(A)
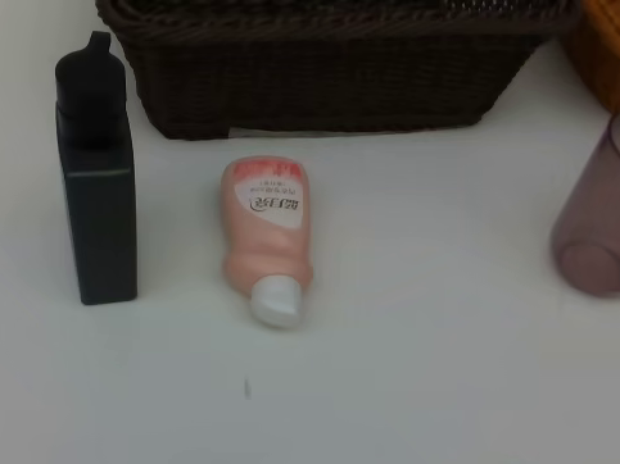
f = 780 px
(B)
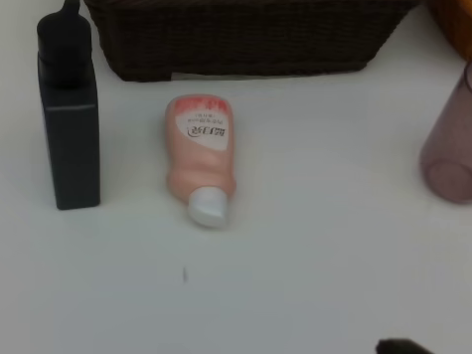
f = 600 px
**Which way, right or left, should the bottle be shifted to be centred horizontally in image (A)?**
right

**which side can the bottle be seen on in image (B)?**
left

